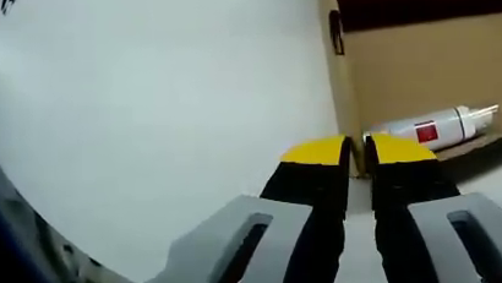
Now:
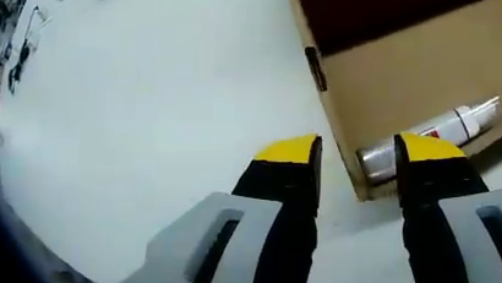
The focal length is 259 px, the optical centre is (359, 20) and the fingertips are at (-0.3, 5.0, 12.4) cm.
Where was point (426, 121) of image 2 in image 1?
[429, 114]
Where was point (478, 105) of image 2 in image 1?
[477, 110]
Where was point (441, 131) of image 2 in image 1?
[439, 126]
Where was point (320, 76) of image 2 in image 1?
[339, 43]
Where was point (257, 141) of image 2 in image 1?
[262, 108]
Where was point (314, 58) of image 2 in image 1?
[336, 24]
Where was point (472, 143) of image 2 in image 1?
[464, 145]
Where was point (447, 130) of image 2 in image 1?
[446, 127]
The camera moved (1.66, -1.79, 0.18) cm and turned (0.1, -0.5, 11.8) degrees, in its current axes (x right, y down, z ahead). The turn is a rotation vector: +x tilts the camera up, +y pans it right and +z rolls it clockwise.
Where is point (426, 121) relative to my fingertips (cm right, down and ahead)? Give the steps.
In image 1: (429, 114)
Lens distortion: too large to triangulate
Depth by eye ≈ 20.1 cm
Right of the camera ≈ 5.6 cm
Down from the camera ≈ 8.5 cm
Offset = (right, down, depth) - fingertips = (5.6, 8.5, 20.1) - (-0.3, 5.0, 12.4) = (5.9, 3.5, 7.7) cm
Would closing now pinch that exact spot? no
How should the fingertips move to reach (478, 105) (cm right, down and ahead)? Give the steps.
In image 1: (477, 110)
Lens distortion: too large to triangulate
Depth by eye ≈ 18.5 cm
Right of the camera ≈ 9.5 cm
Down from the camera ≈ 6.9 cm
Offset = (right, down, depth) - fingertips = (9.5, 6.9, 18.5) - (-0.3, 5.0, 12.4) = (9.8, 1.9, 6.1) cm
Would closing now pinch that exact spot? no
